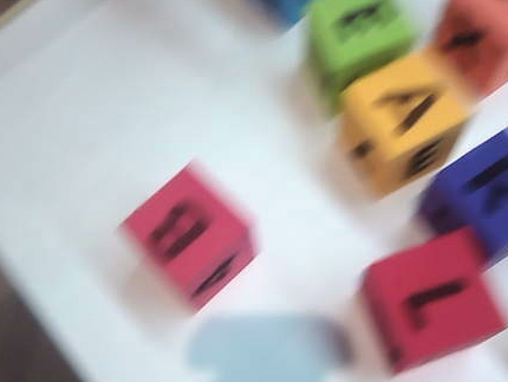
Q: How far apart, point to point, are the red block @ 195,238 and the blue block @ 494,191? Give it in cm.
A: About 15.3 cm
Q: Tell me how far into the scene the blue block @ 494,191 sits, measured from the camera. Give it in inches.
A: About 10.7 in
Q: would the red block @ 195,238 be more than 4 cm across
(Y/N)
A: Y
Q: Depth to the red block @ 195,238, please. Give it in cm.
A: About 27.6 cm
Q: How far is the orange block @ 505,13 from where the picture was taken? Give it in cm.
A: About 30.2 cm
